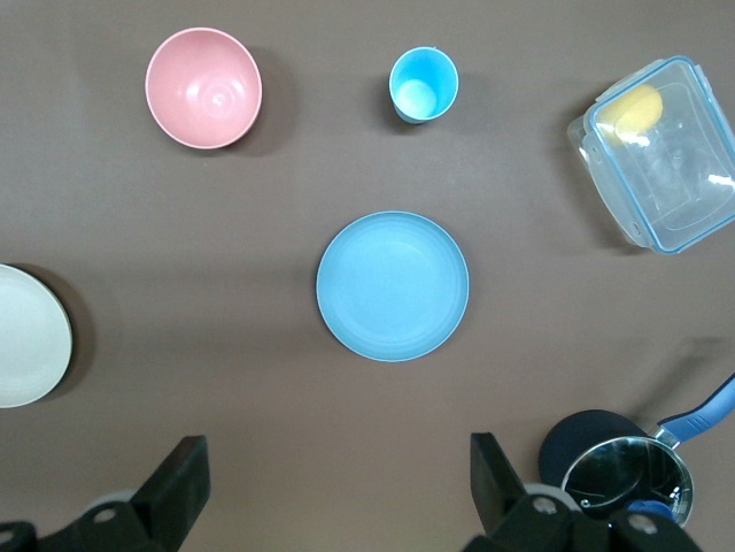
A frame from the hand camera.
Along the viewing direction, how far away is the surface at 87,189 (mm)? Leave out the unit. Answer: 580
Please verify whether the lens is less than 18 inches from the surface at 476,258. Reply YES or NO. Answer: NO.
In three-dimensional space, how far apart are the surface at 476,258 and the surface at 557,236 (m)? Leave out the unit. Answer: 0.113
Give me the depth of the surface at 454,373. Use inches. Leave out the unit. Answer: 24.5
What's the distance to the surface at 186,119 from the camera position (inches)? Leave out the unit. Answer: 21.6
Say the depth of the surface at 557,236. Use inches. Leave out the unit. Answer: 23.4
